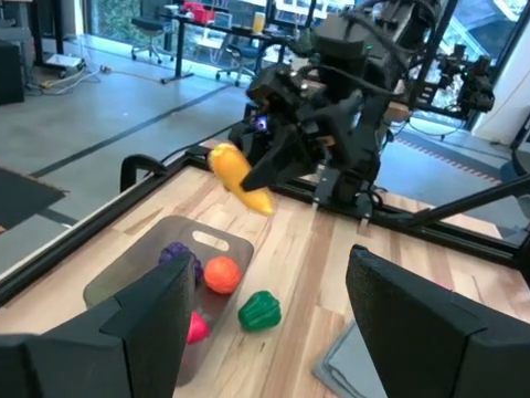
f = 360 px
- remaining gripper advance to the dark green toy pepper: 10.9 in
